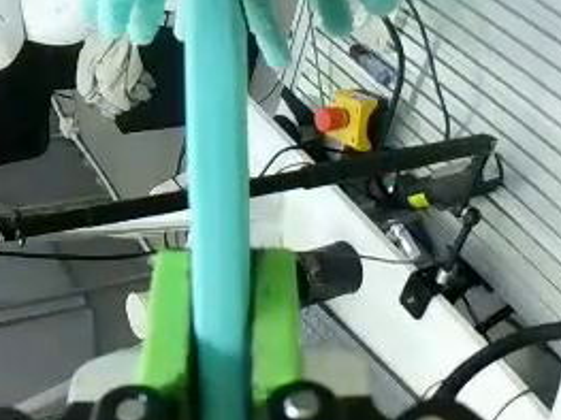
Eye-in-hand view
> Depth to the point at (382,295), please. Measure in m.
about 1.141 metres
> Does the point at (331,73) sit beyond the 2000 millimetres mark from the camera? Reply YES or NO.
NO
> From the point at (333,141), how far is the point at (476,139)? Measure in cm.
about 20.1 centimetres
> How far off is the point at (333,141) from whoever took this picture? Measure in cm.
about 105.9 centimetres
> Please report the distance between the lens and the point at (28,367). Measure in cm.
about 379.5 centimetres
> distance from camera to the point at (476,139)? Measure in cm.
about 96.8 centimetres
